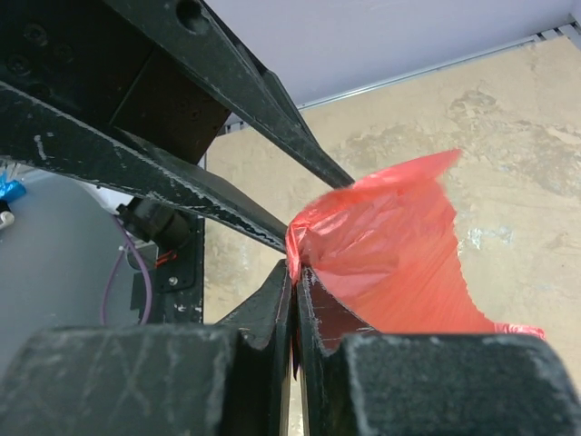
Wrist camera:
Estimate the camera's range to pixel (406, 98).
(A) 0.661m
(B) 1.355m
A
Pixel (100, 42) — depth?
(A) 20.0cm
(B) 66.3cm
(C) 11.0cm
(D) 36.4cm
C
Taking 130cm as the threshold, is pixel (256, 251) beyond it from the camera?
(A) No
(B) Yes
A
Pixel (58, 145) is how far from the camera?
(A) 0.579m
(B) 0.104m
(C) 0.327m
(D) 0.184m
B
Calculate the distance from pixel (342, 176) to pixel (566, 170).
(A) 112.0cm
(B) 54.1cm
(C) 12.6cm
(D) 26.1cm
B
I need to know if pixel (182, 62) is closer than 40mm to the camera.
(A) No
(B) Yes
A
